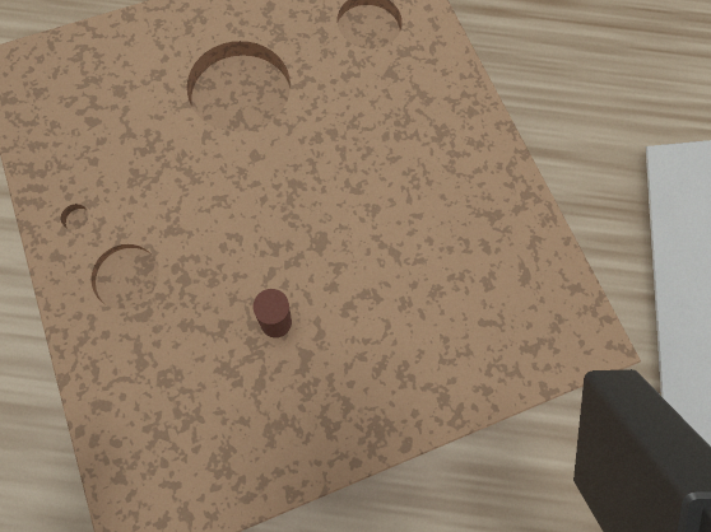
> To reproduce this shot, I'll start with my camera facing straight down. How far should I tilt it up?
15°
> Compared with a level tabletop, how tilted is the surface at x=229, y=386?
0°
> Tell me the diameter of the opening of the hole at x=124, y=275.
2 cm
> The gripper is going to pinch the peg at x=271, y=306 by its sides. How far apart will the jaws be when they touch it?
1 cm
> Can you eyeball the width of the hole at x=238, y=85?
3 cm
